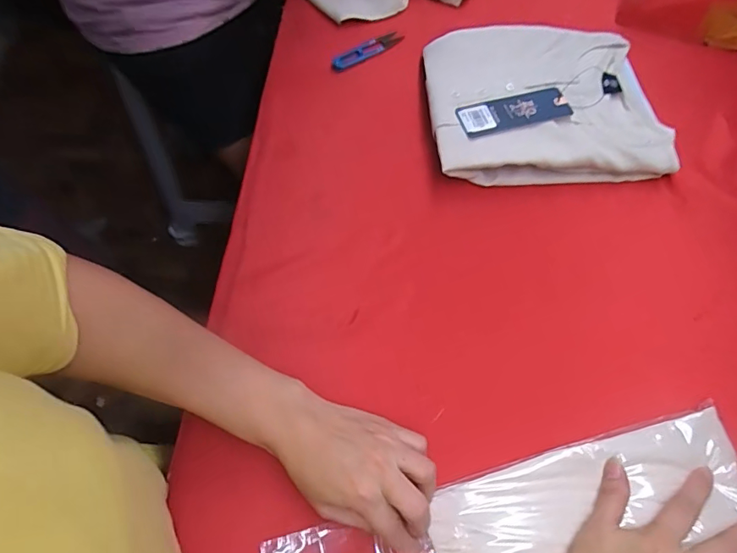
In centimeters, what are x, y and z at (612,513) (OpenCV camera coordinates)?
(17.8, 17.3, 33.2)

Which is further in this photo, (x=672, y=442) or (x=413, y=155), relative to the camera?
(x=413, y=155)

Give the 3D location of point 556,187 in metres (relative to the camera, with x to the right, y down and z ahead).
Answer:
(0.201, -0.095, 0.492)

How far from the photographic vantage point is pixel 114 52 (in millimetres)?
783

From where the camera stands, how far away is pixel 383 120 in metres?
0.52

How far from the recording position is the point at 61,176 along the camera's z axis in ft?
4.99

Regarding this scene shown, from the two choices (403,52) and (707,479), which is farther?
(403,52)

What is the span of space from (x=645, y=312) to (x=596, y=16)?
0.45 meters

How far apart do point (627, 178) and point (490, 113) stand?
16.3 centimetres

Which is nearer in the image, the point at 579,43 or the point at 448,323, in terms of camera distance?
the point at 448,323

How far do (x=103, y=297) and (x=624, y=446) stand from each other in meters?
0.41

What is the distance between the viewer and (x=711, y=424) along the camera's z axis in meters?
0.37

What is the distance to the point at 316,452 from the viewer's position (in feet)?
1.11

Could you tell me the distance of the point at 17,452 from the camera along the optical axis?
0.21m

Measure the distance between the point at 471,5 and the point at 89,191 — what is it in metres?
1.32

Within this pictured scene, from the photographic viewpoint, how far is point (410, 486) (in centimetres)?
33.4

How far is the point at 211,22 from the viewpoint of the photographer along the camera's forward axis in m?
0.77

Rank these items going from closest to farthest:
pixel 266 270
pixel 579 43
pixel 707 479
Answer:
pixel 707 479 → pixel 266 270 → pixel 579 43

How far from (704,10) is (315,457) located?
680 mm

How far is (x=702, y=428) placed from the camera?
36.4 cm

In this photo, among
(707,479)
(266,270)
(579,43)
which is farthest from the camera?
(579,43)

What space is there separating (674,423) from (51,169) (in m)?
1.72

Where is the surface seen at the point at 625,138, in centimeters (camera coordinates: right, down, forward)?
(27.6, -14.8, 48.7)
